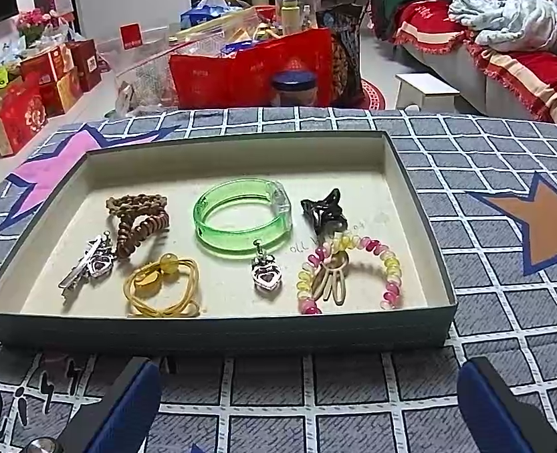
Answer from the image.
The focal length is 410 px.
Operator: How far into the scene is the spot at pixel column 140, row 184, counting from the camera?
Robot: Roughly 37.4 cm from the viewpoint.
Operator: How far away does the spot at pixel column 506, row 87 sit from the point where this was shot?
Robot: Depth: 119.8 cm.
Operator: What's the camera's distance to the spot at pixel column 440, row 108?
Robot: About 161.5 cm.
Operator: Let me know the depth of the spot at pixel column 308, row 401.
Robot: I'd estimate 19.3 cm.
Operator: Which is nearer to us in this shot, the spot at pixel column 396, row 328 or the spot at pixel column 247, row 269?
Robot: the spot at pixel column 396, row 328
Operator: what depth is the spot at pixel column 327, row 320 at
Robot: Approximately 19.5 cm.
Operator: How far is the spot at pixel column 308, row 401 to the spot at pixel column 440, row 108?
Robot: It's about 168.4 cm.
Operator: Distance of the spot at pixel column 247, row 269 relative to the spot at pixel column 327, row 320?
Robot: The distance is about 8.8 cm.
